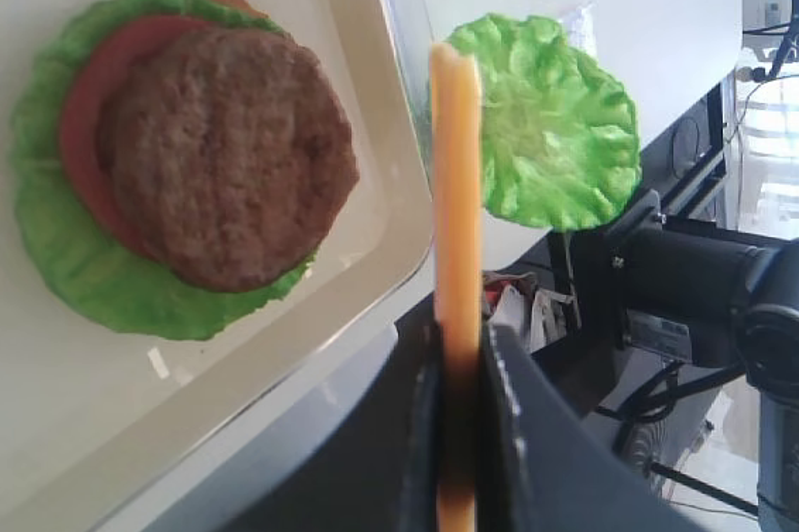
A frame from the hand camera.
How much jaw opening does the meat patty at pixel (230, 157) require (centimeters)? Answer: about 8.2cm
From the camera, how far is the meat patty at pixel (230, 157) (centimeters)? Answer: about 22.9cm
